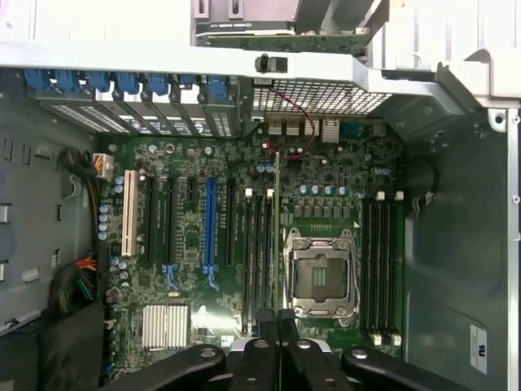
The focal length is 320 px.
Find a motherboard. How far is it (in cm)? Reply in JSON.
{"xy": [221, 230], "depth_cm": 33.6}
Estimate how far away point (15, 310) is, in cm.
22.3
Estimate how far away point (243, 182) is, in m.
0.339
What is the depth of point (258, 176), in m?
0.340
